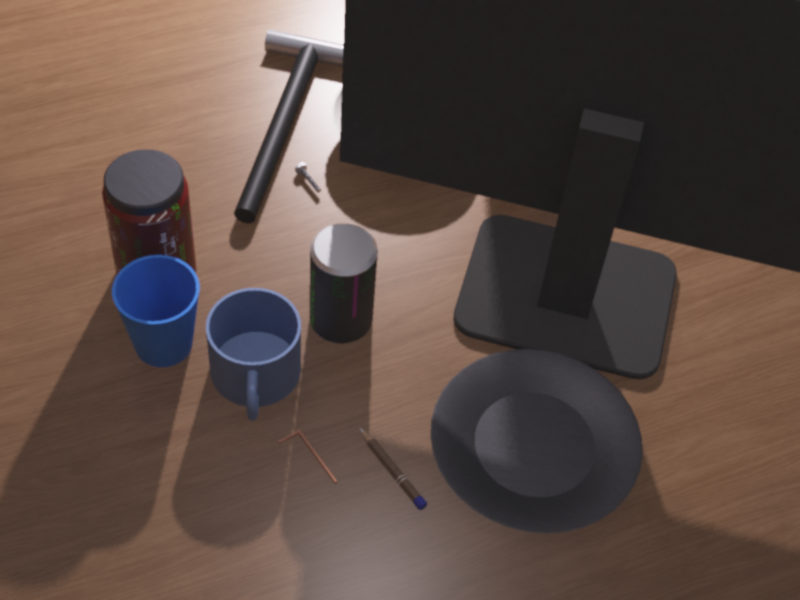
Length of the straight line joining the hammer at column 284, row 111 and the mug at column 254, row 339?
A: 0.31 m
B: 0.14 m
A
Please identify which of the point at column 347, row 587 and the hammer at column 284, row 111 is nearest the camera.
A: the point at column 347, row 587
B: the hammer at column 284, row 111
A
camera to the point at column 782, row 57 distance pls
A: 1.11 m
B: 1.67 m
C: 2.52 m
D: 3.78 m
A
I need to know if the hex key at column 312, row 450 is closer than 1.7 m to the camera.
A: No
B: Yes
B
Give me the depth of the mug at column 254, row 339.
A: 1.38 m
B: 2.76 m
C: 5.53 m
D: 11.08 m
A
